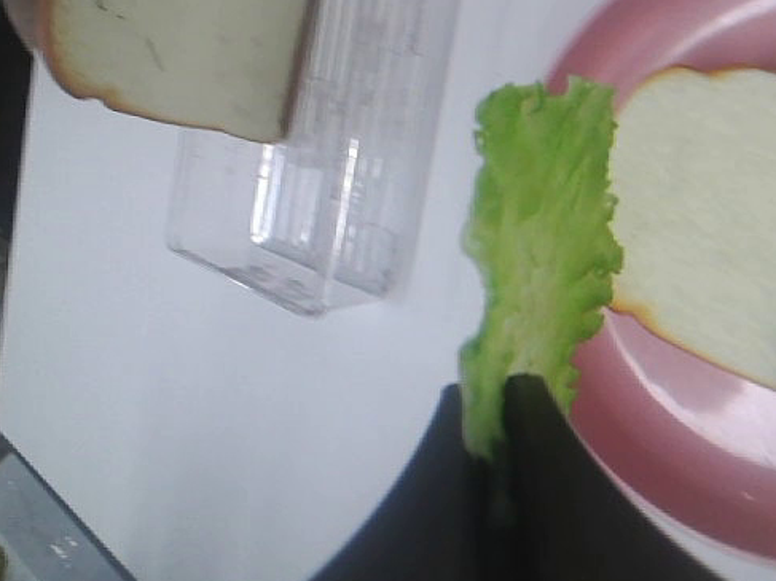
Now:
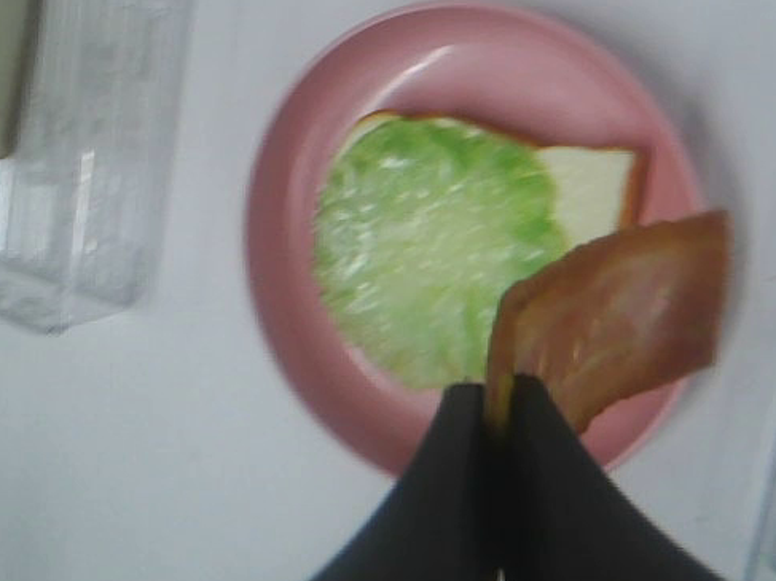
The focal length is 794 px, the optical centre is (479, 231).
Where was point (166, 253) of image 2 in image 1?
[421, 238]
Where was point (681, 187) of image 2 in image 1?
out of view
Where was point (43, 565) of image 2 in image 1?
[287, 554]
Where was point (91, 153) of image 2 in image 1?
[357, 135]
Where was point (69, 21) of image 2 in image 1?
[345, 2]
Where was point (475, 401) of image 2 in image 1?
on the gripper
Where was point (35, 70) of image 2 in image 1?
[312, 53]
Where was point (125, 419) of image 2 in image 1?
[371, 411]
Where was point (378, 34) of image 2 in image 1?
out of view
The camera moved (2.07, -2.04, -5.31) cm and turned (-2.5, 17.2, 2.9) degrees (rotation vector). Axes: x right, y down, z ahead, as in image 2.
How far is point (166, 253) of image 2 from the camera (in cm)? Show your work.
In image 1: (421, 238)
Lens distortion: small
With the camera's turn undone = (421, 238) rotated by (2.5, -17.2, -2.9) degrees = (168, 212)
Parallax in y = 212 - 253 = -41 px
Pixels from centre = 212 - 231 = -19 px
Depth = (focal length * move down - pixels from centre * move ahead) / parallax = (794 * (-2.04) - (-19) * (-5.31)) / (-41) = (-1619.76 - 100.89) / (-41) = -1720.65 / (-41) = 42.0 cm
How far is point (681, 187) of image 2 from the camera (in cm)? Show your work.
In image 1: out of view, so can't triangulate
Depth by eye ~ 30.4 cm
